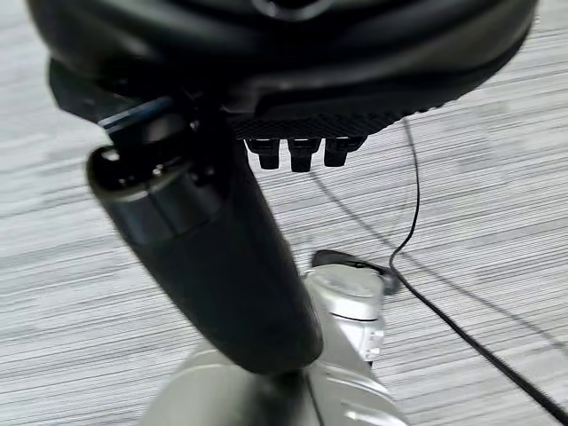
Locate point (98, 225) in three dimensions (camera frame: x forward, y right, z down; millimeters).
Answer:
(684, -469, 11)

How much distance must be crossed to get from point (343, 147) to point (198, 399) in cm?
10.7

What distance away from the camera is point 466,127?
26.08 inches

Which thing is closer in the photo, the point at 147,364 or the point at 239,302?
the point at 239,302

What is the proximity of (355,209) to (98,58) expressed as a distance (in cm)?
63.9

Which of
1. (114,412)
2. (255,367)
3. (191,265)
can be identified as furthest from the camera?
(114,412)

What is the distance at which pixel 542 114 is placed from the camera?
0.654m

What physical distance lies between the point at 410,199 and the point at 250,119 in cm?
66.2

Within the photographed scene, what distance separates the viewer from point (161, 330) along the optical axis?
631mm

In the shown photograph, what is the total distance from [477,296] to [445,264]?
101 millimetres

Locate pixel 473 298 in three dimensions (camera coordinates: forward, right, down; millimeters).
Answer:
(609, 435, 176)

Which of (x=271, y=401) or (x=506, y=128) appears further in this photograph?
(x=506, y=128)

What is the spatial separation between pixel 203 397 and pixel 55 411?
0.830 meters

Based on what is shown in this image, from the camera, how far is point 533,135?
64.8cm

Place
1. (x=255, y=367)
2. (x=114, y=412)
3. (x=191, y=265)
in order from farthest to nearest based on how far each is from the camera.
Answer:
(x=114, y=412), (x=255, y=367), (x=191, y=265)

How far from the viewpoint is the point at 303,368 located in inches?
3.87

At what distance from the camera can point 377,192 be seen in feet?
2.144

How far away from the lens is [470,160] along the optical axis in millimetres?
650

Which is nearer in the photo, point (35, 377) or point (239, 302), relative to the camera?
point (239, 302)

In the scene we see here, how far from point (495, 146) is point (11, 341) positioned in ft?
4.219

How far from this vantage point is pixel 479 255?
619mm

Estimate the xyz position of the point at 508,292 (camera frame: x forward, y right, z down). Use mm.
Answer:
(608, 514, 162)

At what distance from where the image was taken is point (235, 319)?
64mm
